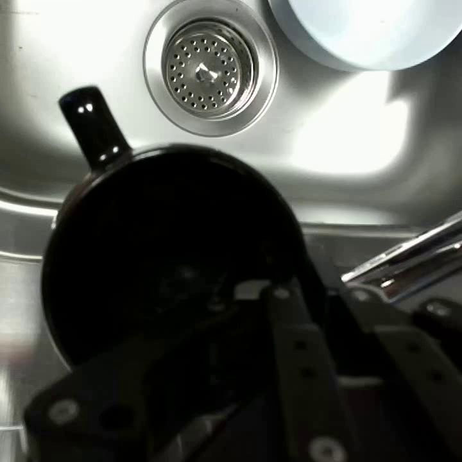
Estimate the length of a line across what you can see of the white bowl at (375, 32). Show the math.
Physical size ≈ 13.6 cm
Edge pixels: (286, 35), (456, 35)
Size in pixels = 456 - 286 = 170 px
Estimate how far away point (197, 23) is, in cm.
41.1
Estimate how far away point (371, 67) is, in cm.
37.6
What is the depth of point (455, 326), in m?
0.113
